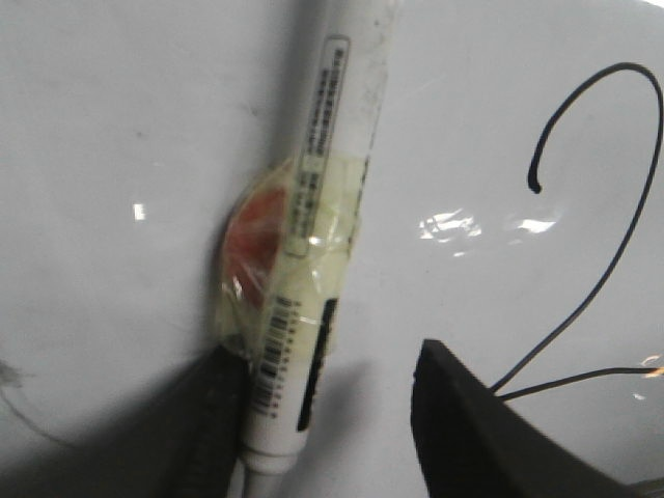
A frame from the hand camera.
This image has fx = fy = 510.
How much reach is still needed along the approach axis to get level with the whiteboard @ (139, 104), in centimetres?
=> 1.2
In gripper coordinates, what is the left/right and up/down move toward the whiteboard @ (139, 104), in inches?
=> left by 1.5; up by 2.3
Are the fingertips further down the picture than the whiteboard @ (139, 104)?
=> yes
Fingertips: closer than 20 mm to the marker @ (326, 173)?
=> no
